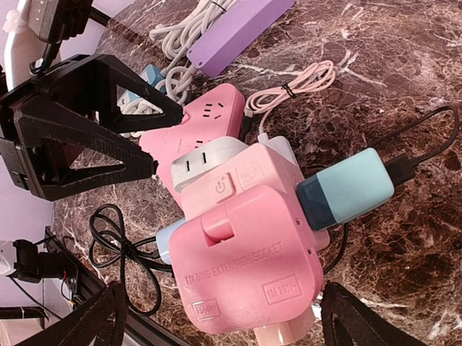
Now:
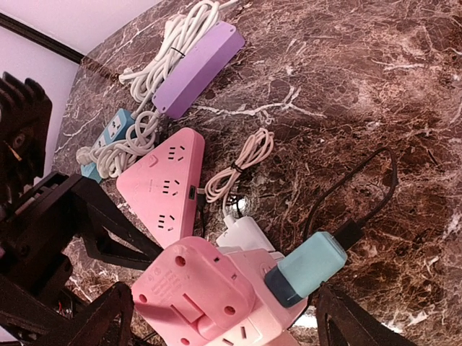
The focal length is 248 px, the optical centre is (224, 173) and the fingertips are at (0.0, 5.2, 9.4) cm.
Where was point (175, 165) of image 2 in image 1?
[211, 123]
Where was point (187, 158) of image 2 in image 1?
[225, 117]
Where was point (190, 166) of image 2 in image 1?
[229, 125]
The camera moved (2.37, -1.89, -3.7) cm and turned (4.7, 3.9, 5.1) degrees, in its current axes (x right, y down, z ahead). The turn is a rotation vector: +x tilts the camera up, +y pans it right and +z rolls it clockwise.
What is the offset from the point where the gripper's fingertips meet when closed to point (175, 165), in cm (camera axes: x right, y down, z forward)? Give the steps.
In image 1: (211, 123)
Lens distortion: small
With the camera's turn undone = (211, 123) rotated by (-4.7, -3.9, -5.1) degrees = (191, 146)
Shift in y = 146 - 165 = -19 px
Pixels from centre = 146 - 173 = -27 px
Depth = (focal length · move down - pixels from centre · move ahead) / shift = (248 · (-1.89) - (-27) · (-3.7)) / (-19) = (-468.72 - 99.9) / (-19) = -568.62 / (-19) = 29.9 cm
Right of the camera = (x - centre x) · depth / focal length = (175 - 224) · 29.9 / 248 = -5.9 cm
Down from the camera = (y - centre y) · depth / focal length = (165 - 173) · 29.9 / 248 = -1.0 cm
From the fingertips = (right, down, depth) - fingertips = (-5.9, -1.0, 29.9) - (0.0, 5.2, 9.4) = (-5.9, -6.2, 20.5) cm
Between the fingers? no
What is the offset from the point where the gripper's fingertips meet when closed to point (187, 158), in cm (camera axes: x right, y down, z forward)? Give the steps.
In image 1: (225, 117)
Lens distortion: too large to triangulate
Depth ≈ 28.8 cm
Right of the camera = (x - centre x) · depth / focal length = (187 - 224) · 28.8 / 248 = -4.3 cm
Down from the camera = (y - centre y) · depth / focal length = (158 - 173) · 28.8 / 248 = -1.7 cm
From the fingertips = (right, down, depth) - fingertips = (-4.3, -1.7, 28.8) - (0.0, 5.2, 9.4) = (-4.3, -6.9, 19.4) cm
Between the fingers? no
